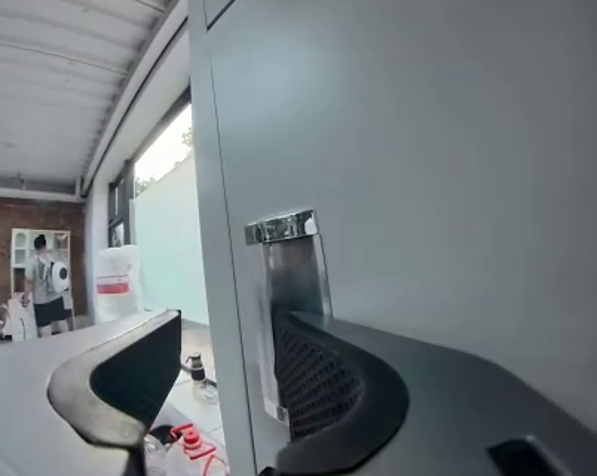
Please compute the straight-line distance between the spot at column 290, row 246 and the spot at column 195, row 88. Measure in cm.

14 cm

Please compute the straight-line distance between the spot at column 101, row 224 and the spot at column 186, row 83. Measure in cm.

259 cm

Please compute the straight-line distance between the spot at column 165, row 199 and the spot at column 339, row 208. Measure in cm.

187 cm

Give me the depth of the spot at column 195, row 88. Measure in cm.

14 cm

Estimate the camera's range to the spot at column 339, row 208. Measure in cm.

9 cm

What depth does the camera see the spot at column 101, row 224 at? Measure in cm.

248 cm

